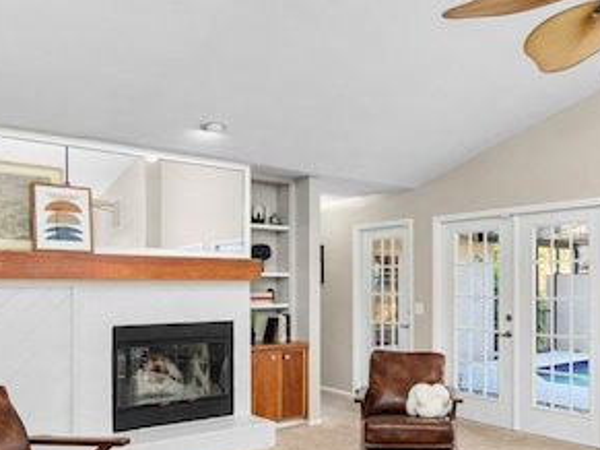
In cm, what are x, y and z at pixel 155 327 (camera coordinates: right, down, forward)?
(-102, 76, 465)

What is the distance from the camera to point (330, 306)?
722cm

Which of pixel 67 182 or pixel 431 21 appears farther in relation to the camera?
pixel 67 182

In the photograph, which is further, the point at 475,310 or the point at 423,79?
the point at 475,310

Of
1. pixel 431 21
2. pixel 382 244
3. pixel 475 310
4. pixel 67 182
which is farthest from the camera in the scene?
pixel 382 244

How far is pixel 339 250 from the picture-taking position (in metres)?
7.26

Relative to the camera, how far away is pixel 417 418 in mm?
3738

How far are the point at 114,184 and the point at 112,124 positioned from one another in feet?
1.62

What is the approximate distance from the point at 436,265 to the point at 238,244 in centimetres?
190

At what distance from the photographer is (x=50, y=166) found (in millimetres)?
4462

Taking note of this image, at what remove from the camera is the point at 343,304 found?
7035mm

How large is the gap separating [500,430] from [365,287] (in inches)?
89.8

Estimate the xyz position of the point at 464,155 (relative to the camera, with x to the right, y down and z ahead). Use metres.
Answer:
(1.46, -0.59, 5.42)

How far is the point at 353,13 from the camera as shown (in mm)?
3449

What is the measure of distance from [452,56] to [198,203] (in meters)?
2.26

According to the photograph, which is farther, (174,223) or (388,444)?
(174,223)

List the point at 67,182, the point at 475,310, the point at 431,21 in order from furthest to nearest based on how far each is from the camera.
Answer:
the point at 475,310 → the point at 67,182 → the point at 431,21

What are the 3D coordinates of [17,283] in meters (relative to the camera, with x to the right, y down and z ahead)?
(-1.75, 0.39, 4.20)

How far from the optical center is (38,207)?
4.29 metres

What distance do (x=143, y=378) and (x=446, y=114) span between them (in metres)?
2.94

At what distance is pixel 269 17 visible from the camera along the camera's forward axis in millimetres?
3440

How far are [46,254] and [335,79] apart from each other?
84.0 inches

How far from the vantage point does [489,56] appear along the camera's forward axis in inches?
156
